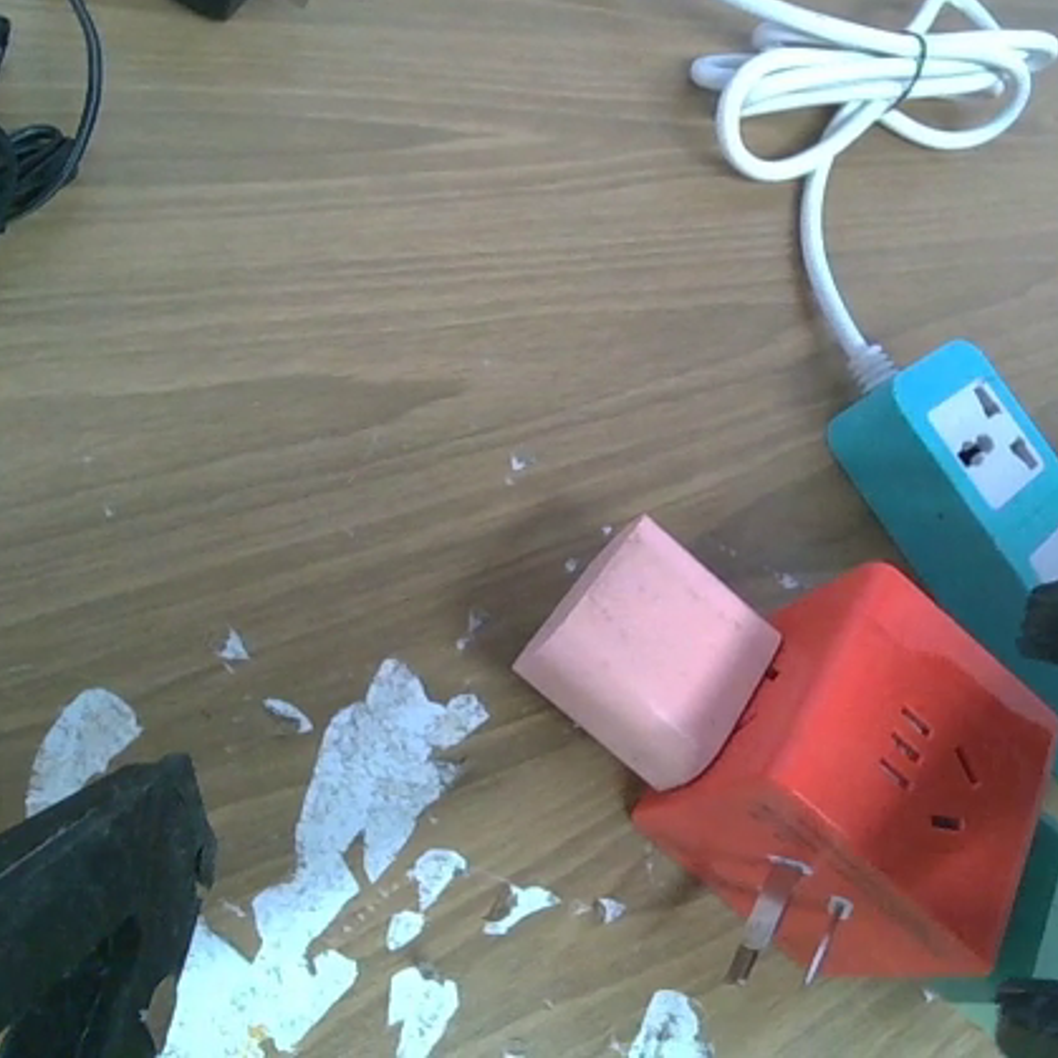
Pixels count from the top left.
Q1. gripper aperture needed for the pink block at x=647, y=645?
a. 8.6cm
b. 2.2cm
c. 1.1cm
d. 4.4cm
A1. d

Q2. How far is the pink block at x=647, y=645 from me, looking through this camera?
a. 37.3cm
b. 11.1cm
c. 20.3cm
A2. c

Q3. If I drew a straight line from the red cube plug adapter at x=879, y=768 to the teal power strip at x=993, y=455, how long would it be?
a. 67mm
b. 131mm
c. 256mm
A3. b

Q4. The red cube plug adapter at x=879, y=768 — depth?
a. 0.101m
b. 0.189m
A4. b

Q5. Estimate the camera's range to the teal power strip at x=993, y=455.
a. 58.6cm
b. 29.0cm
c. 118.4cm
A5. b

